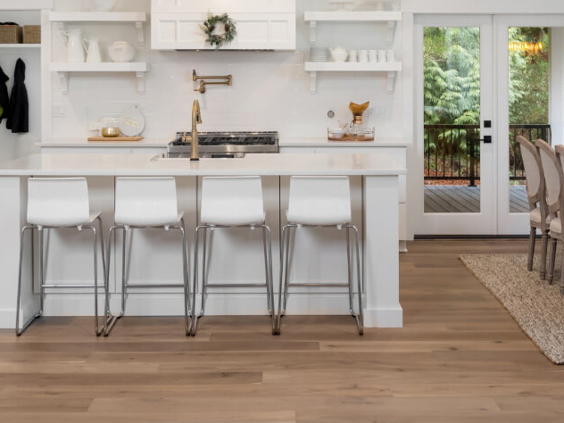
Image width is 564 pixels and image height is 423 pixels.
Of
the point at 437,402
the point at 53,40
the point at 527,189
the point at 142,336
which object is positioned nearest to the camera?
the point at 437,402

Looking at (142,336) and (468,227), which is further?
(468,227)

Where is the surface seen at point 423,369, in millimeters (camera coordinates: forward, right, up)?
(3942, 632, -708)

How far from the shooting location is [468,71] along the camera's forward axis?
7.65m

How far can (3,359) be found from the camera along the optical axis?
4.09 m

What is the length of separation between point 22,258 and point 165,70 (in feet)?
10.5

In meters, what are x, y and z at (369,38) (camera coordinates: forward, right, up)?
(7.50, 0.75, 1.47)

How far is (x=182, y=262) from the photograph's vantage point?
490cm

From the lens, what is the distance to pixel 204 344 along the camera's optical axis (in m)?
4.35

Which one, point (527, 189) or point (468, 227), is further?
point (468, 227)

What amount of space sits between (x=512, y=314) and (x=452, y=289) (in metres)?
0.74

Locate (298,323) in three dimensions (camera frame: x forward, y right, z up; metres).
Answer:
(4.77, 0.09, -0.61)

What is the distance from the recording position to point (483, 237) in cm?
775

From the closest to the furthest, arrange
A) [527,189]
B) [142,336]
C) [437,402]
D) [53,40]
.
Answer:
[437,402]
[142,336]
[527,189]
[53,40]

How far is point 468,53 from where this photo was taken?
7.63 m

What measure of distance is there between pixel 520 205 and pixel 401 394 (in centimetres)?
458

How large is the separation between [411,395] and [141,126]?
4.49 metres

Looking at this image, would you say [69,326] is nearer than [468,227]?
Yes

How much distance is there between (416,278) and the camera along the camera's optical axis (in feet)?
19.6

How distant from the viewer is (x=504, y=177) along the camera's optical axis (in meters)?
7.76

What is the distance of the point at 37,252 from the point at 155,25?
2.71m

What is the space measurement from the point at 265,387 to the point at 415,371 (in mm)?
703

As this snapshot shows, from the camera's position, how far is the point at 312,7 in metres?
7.43
